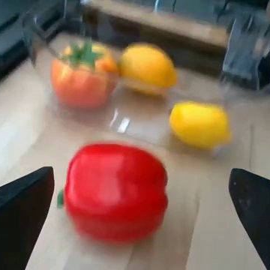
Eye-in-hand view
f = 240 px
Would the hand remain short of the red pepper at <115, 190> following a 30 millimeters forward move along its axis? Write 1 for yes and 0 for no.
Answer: 1
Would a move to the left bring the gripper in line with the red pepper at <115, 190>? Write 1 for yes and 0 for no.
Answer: 1
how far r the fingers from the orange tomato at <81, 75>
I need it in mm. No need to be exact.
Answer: 180 millimeters.
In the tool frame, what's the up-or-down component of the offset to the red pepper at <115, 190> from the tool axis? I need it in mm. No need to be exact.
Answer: 37 millimeters down.
